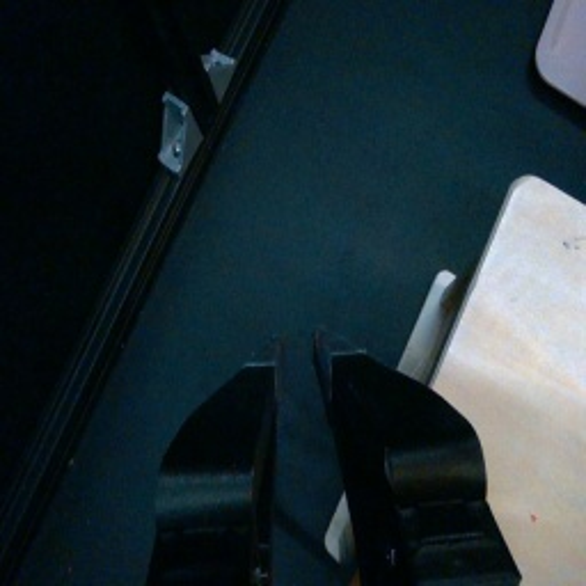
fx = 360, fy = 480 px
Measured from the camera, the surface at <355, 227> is 24 centimetres away.
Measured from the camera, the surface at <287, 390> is 22 centimetres away.
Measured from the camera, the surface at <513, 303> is 12 centimetres away.
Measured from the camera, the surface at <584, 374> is 11 centimetres away.
